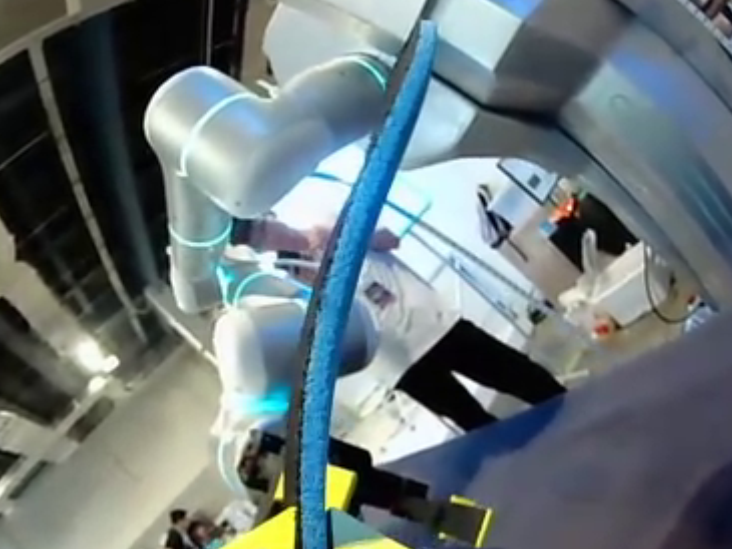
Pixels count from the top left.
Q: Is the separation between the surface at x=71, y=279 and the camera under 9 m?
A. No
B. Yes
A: B
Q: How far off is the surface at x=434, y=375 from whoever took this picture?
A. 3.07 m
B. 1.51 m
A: B
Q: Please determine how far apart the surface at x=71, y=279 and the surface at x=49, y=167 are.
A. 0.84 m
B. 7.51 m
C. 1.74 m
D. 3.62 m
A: C
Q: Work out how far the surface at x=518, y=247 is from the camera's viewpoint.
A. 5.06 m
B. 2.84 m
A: B
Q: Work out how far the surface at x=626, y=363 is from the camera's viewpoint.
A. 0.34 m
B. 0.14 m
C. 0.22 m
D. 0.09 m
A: A
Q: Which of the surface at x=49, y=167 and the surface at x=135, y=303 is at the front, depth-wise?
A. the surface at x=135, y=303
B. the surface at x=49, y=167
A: B
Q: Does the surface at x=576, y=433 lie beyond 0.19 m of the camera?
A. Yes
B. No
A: A
